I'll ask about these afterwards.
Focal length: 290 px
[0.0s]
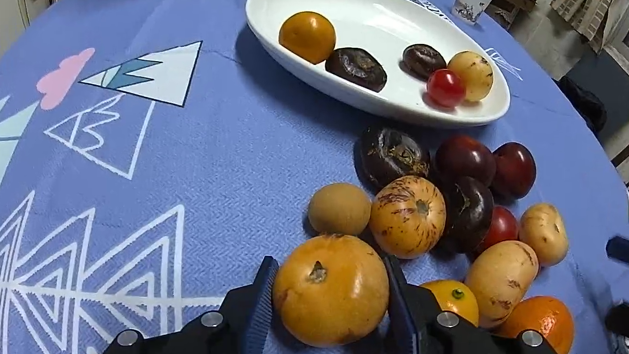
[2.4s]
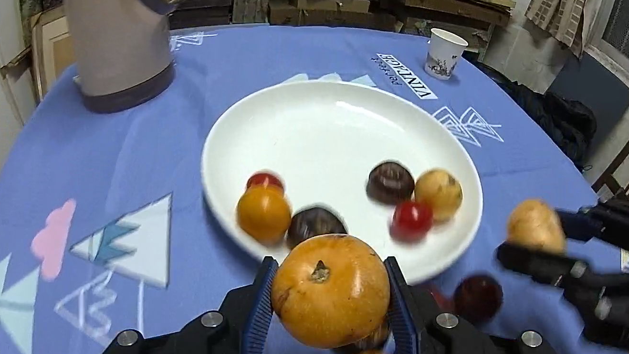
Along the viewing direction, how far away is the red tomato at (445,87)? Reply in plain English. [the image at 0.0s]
About 0.208m.

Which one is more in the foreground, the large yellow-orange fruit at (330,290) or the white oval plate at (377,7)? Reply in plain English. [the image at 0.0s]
The large yellow-orange fruit, it seems.

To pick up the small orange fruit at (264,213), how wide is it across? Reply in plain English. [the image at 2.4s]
Approximately 0.038m.

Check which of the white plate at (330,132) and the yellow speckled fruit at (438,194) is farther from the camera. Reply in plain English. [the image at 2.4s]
The white plate sits farther back.

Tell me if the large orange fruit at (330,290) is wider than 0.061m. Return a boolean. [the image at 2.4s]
False

